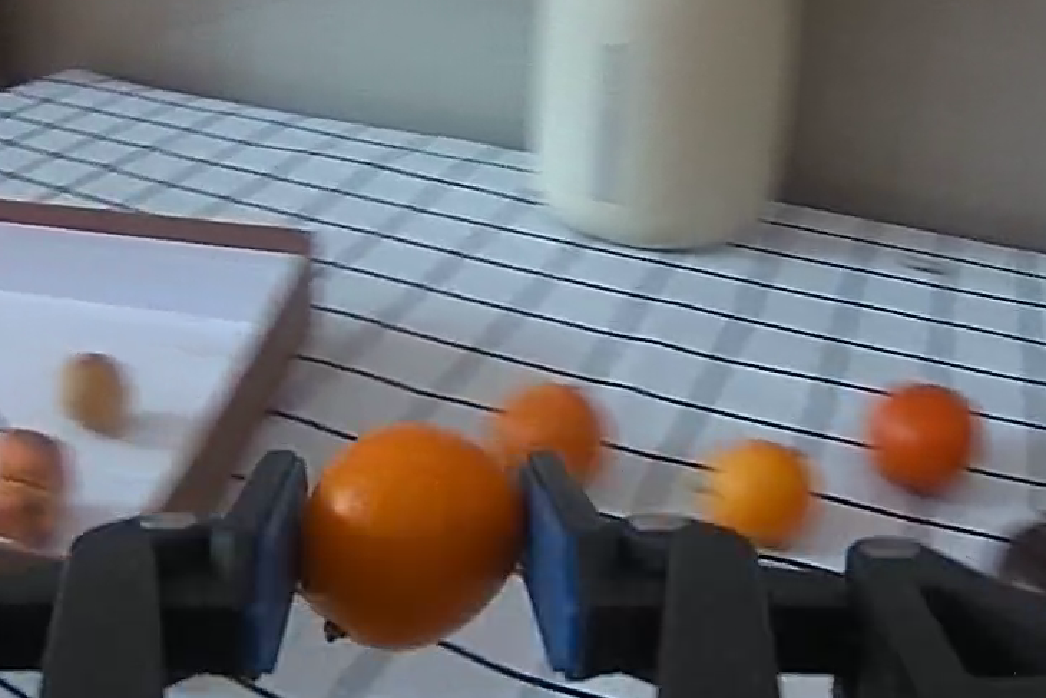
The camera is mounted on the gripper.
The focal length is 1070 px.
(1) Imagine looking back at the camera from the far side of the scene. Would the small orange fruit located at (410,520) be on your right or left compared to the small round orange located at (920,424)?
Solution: Right.
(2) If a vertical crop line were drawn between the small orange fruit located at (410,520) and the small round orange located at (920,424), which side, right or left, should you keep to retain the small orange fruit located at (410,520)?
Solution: Left.
